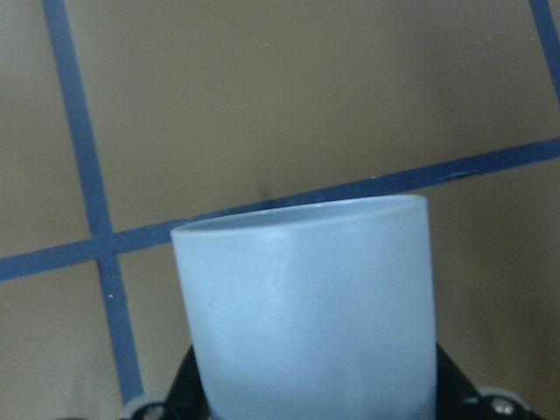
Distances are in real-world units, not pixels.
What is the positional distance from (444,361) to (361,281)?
55 millimetres

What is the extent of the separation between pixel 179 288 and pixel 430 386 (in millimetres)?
113

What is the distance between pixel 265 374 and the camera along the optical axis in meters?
0.103

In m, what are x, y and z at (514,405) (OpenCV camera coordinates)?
(0.060, 0.049, 0.103)

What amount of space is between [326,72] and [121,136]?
102 mm

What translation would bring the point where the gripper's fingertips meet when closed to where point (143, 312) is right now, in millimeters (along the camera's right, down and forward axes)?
(-74, -12, 24)

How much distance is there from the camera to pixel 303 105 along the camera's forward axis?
0.639 ft

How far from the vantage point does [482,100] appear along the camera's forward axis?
0.653 ft

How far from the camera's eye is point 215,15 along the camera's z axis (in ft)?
0.644

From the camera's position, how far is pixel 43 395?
0.588 ft

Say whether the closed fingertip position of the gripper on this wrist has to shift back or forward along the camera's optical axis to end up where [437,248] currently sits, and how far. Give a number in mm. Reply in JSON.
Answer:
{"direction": "forward", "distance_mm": 33}

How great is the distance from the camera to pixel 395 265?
107 mm

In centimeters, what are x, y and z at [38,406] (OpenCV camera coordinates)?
(-10.7, 8.6, 17.9)

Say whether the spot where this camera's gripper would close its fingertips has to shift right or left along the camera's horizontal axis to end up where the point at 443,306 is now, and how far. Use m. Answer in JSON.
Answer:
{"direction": "right", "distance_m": 0.064}

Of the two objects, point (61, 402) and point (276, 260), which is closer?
point (276, 260)

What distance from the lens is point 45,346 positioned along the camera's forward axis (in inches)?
7.12

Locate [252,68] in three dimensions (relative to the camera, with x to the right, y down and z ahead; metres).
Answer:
(-0.014, -0.069, 0.195)

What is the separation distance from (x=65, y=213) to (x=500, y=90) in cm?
21.6

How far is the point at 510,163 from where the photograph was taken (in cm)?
19.8

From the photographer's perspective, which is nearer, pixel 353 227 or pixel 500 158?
pixel 353 227

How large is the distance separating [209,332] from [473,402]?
2.93 inches

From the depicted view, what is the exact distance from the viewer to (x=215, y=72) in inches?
7.64

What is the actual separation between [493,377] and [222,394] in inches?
5.64

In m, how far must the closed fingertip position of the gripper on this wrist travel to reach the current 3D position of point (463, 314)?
0.081
